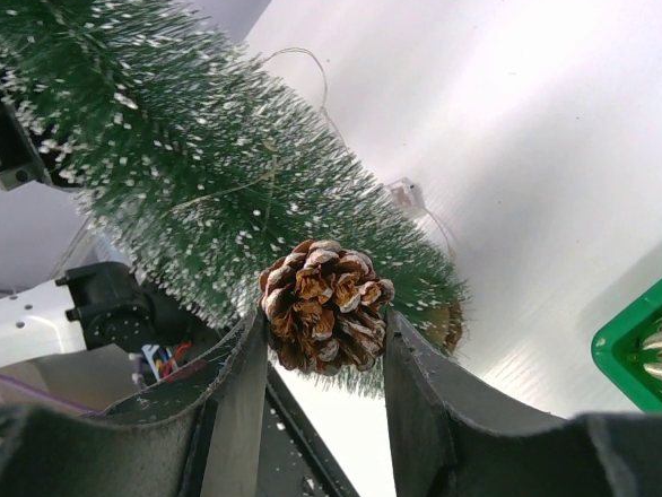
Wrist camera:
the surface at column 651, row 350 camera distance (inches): 10.5
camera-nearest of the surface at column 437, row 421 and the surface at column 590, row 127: surface at column 437, row 421
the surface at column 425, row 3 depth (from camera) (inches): 18.8
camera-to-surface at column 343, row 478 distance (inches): 16.5
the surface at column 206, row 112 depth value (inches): 6.6
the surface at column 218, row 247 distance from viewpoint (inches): 7.0
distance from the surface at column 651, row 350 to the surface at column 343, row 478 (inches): 11.3
